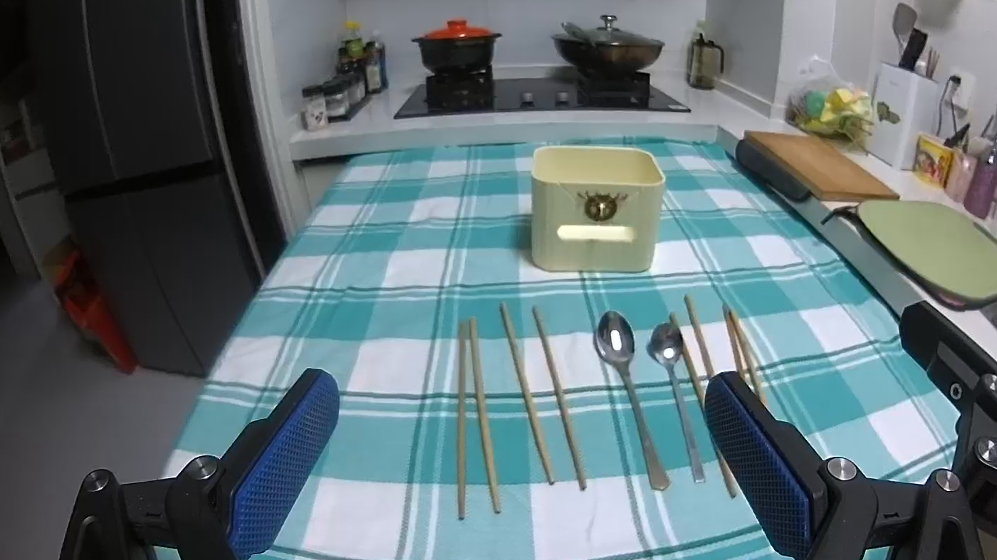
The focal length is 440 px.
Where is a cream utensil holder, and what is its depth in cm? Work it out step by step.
Location: (595, 200)
Edge pixels: (533, 209), (660, 209)
Apparent size = 660 - 533 = 127 px
Real size ≈ 15.4 cm
Depth = focal length * real size / apparent size = 440 * 15.4 / 127 = 53.4 cm
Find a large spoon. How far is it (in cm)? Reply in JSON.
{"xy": [615, 335], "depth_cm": 43.3}
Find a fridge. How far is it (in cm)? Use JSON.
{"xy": [176, 225], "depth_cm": 94.3}
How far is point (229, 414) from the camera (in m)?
0.353
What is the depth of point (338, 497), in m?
0.293
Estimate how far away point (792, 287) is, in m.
0.510
